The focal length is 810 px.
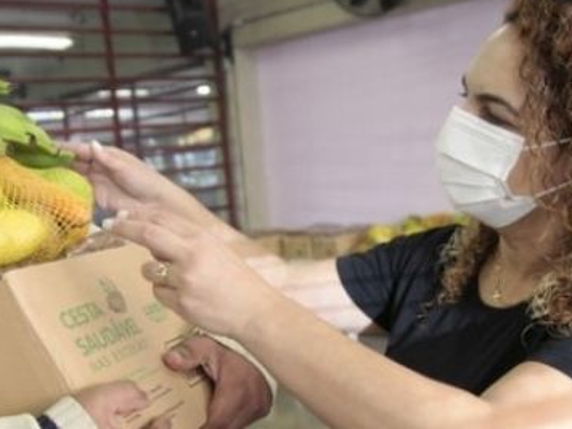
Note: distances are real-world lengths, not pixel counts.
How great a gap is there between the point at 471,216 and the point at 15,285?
0.86 m

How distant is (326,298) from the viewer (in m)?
1.54

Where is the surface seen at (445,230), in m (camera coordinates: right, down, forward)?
(0.29, 0.03, 1.61)

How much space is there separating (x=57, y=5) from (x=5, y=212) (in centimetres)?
608

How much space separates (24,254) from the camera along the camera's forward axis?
832mm

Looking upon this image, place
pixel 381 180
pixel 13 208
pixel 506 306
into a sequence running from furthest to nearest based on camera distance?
pixel 381 180
pixel 506 306
pixel 13 208

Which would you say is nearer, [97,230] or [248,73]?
[97,230]

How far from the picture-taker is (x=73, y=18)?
22.1ft

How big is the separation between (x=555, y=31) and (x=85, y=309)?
2.58 feet

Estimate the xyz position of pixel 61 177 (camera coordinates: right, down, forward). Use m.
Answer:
(-0.28, -0.05, 0.99)

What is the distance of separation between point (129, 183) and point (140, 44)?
6062 millimetres

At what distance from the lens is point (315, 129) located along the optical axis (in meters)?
7.30

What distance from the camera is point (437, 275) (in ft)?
4.82

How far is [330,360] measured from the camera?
95 cm

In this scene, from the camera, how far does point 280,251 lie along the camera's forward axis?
6.61 metres

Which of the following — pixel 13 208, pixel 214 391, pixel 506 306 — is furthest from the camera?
pixel 506 306

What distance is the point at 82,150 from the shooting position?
1.37m

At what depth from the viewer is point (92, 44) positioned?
6911mm

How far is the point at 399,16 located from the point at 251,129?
1.67m

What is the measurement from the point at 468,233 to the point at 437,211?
17.3ft

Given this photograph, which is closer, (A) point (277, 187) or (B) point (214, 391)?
(B) point (214, 391)

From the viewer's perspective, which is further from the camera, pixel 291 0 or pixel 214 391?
pixel 291 0

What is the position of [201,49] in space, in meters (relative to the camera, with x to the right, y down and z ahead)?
(-0.75, -1.45, 7.24)
